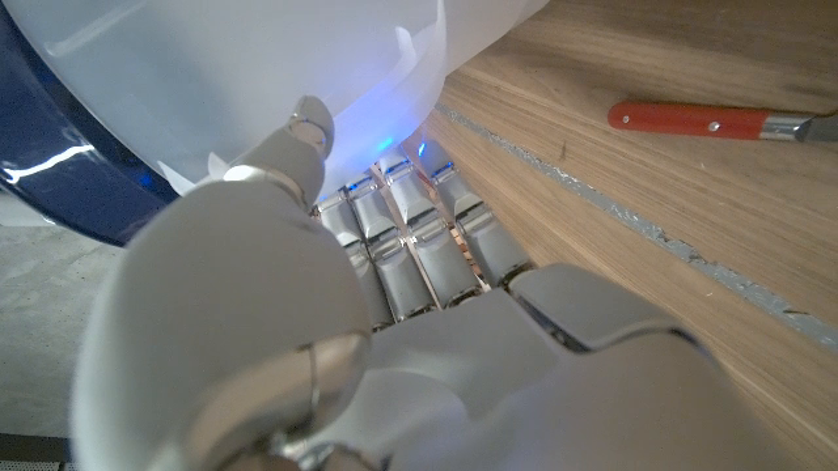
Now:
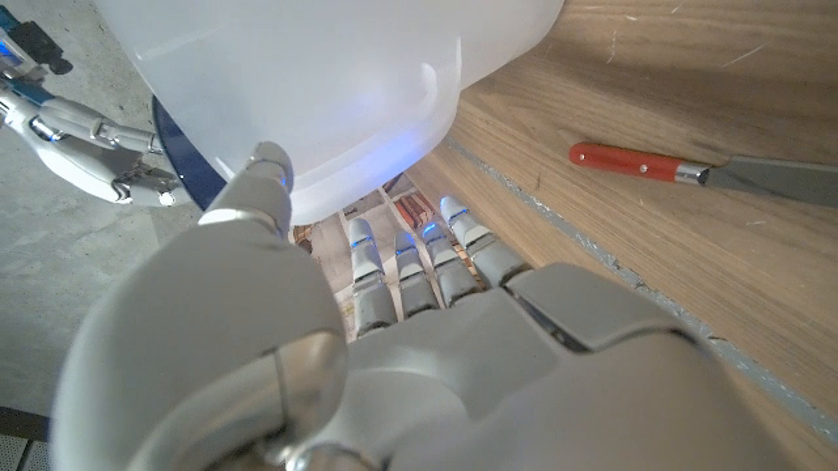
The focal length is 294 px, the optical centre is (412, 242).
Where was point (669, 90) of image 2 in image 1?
[757, 23]
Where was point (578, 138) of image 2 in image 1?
[618, 96]
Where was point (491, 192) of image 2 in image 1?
[504, 166]
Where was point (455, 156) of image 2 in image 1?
[458, 129]
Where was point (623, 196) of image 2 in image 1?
[678, 161]
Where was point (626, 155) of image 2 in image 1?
[688, 111]
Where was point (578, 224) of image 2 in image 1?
[614, 194]
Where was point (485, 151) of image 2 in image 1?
[495, 121]
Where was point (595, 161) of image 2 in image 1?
[643, 123]
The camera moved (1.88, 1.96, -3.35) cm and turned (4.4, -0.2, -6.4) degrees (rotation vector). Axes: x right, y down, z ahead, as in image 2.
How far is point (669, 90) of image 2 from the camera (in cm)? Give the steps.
In image 1: (757, 23)
Lens distortion: small, but non-square pixels can throw off triangulation
Depth ≈ 18.6 cm
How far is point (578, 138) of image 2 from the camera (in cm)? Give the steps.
In image 1: (618, 96)
Lens distortion: small, but non-square pixels can throw off triangulation
Depth ≈ 26.5 cm
